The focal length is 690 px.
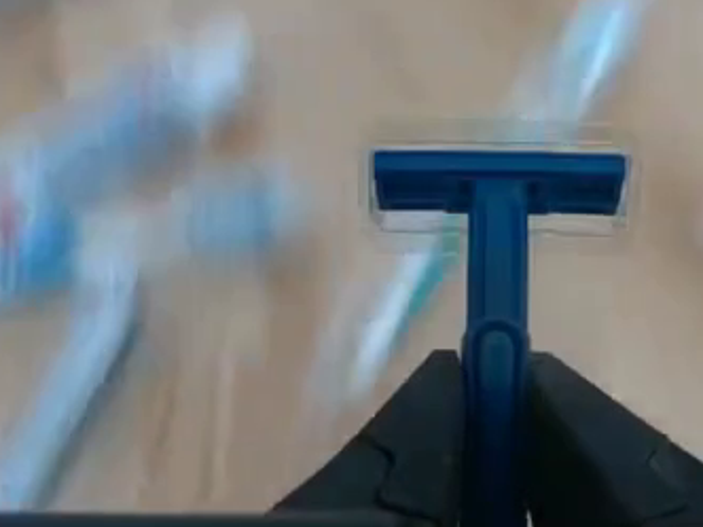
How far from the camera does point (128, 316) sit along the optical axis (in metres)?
0.209

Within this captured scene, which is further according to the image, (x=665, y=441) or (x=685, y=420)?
(x=685, y=420)

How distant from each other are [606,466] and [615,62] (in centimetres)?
21.0

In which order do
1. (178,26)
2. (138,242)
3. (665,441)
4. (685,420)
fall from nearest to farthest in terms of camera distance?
(665,441), (685,420), (138,242), (178,26)

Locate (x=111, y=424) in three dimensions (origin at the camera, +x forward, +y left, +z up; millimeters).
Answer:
(208, 68, -46)

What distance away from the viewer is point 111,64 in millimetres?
272

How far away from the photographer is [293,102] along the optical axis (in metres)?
0.253

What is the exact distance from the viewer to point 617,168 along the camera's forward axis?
0.107 meters

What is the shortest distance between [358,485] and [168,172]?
0.199m

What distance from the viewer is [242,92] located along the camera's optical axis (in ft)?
0.825

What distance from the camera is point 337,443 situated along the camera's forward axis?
0.195 meters

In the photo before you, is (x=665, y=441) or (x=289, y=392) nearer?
(x=665, y=441)

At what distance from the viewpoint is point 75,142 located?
0.239 metres

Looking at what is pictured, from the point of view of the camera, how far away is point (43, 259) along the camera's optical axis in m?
0.229

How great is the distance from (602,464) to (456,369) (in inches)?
1.24

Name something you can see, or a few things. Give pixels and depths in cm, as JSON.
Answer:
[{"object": "blue razor", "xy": [496, 278], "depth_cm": 9.9}]

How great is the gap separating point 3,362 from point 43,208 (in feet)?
0.167

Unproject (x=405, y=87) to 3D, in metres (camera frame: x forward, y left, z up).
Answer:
(0.249, -0.020, 0.064)
